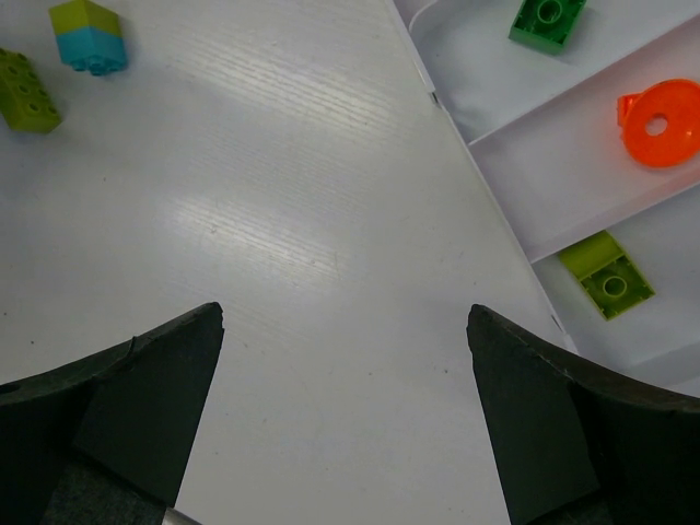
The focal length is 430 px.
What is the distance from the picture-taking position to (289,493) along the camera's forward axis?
1.224ft

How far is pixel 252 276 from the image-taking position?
342 millimetres

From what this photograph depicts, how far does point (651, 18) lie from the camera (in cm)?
24.6

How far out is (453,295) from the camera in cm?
30.7

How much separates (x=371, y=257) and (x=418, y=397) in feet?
0.373

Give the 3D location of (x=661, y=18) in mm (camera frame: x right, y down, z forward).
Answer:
(174, -140, 245)

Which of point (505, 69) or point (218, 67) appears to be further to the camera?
point (218, 67)

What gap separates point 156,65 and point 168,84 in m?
0.018

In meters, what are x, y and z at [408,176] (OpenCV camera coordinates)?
(0.035, -0.058, 0.299)

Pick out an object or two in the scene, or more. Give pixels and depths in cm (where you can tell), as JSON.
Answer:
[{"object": "orange ring", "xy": [658, 123]}, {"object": "green brick", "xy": [551, 20], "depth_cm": 24.1}, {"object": "yellow-green brick", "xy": [607, 275], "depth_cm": 25.9}]

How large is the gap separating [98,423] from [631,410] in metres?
0.091

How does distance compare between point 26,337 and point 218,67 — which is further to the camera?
point 26,337

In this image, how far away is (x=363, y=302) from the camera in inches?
12.77

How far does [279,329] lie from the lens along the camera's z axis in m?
0.345

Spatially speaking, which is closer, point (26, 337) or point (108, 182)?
point (108, 182)

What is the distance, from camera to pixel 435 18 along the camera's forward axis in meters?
0.261

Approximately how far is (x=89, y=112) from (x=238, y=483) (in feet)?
1.133

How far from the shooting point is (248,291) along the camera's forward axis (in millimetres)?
345
